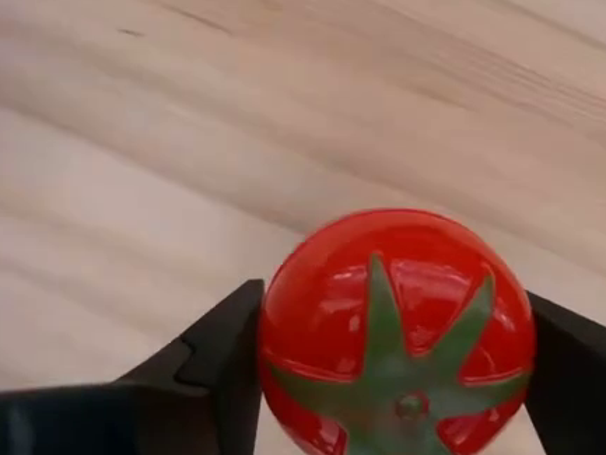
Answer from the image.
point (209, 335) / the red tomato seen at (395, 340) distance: 31 mm
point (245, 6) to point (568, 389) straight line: 146 mm
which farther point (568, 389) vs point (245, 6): Point (245, 6)
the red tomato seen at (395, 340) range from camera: 74 mm
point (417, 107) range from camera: 151 mm
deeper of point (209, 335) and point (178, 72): Point (178, 72)
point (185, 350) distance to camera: 73 mm
